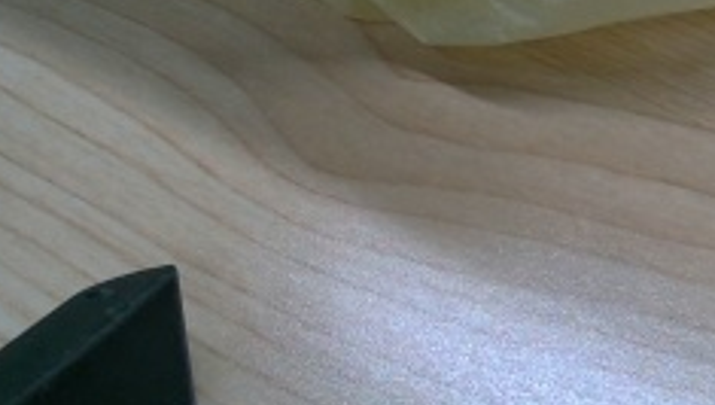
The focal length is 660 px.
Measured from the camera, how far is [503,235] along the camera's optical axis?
4.26 inches

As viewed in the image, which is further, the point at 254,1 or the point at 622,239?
the point at 254,1

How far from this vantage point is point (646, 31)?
4.99 inches

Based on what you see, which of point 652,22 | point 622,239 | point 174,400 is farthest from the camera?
point 652,22

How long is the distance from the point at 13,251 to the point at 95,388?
60 mm

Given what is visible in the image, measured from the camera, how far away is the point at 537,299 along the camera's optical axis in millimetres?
102

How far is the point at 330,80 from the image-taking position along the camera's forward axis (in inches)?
5.09

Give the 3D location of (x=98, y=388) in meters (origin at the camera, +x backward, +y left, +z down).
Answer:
(-0.069, 0.025, 0.019)

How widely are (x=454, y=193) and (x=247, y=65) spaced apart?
0.161 feet

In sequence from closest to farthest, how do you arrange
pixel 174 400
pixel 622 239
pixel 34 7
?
pixel 174 400 → pixel 622 239 → pixel 34 7

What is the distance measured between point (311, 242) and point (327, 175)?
0.044 ft

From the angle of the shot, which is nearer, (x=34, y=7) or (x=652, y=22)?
(x=652, y=22)

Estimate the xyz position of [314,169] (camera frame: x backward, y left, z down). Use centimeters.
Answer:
(-12.0, 0.7, -0.6)

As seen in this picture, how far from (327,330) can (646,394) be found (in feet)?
0.16

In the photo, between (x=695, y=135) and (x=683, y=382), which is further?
(x=695, y=135)

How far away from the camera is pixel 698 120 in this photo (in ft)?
0.38

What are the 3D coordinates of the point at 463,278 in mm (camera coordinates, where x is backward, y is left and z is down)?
(-105, -17, 12)

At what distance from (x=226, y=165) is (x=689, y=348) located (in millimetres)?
84

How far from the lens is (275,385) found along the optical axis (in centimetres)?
10.1

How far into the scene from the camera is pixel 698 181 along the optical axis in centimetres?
10.8

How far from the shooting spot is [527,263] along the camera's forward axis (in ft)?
0.34

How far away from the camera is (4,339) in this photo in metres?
0.11

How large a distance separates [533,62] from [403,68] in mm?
25
